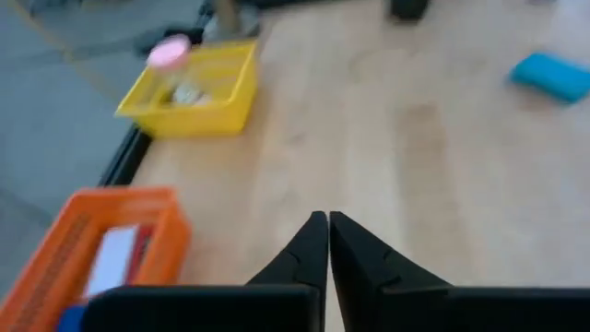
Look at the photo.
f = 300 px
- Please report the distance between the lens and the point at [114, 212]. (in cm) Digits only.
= 28.8
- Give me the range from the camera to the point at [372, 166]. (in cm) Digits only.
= 28.9
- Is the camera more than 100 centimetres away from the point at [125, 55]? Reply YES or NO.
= YES
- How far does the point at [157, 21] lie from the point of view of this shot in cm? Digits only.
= 262.2
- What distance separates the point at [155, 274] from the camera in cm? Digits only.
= 23.4
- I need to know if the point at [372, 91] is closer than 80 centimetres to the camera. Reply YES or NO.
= YES
